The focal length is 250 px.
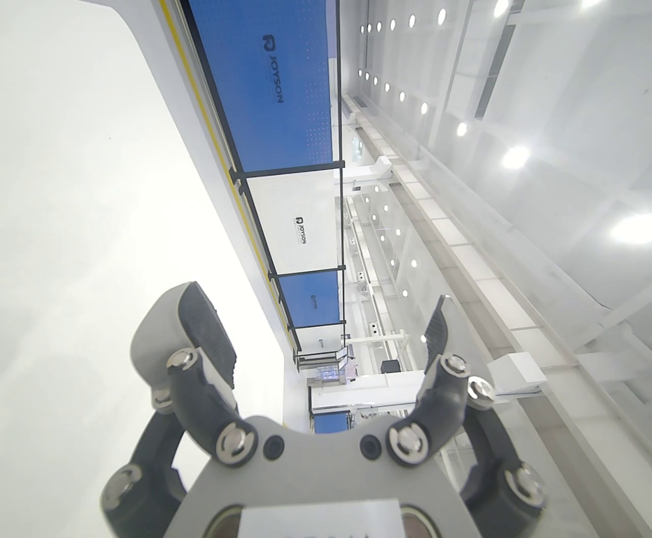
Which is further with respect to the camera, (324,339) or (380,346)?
(380,346)

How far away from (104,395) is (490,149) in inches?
210.33

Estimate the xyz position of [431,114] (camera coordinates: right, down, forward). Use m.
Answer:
(2.514, -3.926, 5.225)

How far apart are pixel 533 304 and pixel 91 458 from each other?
4.62 meters

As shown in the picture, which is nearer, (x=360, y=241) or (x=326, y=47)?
(x=326, y=47)

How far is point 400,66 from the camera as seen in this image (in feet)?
20.25

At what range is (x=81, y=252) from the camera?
8.01 inches

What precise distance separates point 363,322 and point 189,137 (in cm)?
498.8

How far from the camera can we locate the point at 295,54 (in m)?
1.66

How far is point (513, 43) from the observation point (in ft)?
10.72

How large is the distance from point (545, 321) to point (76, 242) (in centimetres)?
458.1

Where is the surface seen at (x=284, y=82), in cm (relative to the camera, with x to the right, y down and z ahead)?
(-29.3, -158.2, 177.2)

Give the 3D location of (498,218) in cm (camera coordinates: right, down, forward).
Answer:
(296.6, -112.8, 383.3)

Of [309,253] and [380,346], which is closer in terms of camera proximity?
[309,253]

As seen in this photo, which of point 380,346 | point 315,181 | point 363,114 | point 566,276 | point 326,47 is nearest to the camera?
point 326,47

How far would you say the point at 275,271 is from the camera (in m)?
2.91

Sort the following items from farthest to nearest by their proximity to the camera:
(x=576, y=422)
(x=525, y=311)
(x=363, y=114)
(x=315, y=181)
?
(x=363, y=114) > (x=525, y=311) > (x=576, y=422) > (x=315, y=181)

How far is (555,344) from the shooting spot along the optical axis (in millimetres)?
3088

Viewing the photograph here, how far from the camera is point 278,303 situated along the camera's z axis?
3312mm

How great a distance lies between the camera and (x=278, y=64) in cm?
169.8

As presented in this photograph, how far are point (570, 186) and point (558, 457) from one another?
3.46 metres

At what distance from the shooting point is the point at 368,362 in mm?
5287

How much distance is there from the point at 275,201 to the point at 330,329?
2.13 metres
